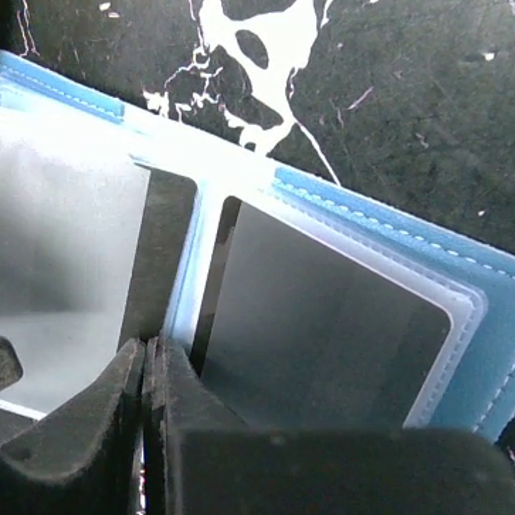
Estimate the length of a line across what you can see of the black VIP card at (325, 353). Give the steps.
Real span ≈ 5.1 cm
Edges: (204, 289), (413, 401)
Apparent span = sqrt((413 - 204)^2 + (401 - 289)^2) = 237 px
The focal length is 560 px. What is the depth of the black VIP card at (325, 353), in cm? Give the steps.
Distance from the camera = focal length * real span / apparent span = 560 * 5.1 / 237 = 12.1 cm
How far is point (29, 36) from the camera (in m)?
0.153
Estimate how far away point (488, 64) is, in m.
0.090
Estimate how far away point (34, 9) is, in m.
0.149
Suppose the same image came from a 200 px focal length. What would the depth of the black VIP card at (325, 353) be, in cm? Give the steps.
Distance from the camera = focal length * real span / apparent span = 200 * 5.1 / 237 = 4.3 cm
